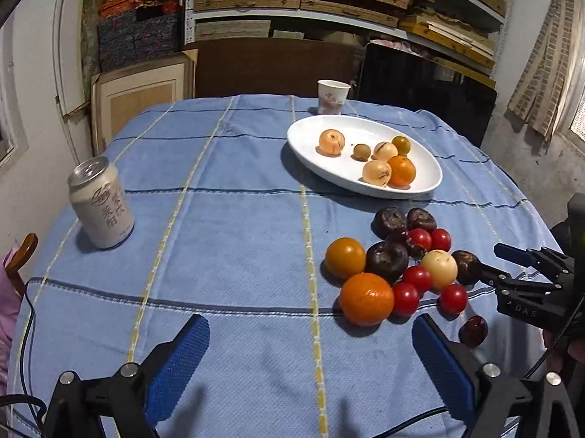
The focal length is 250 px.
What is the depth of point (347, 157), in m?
0.40
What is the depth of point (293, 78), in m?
1.11
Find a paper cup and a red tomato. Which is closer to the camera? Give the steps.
Paper cup: pixel (333, 93), depth ~ 47.0 cm
Red tomato: pixel (407, 296), depth ~ 20.8 cm
Compare the depths: 20.8 < 47.0
Closer: red tomato
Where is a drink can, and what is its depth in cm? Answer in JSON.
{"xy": [99, 203], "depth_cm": 18.3}
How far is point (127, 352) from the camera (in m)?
0.16
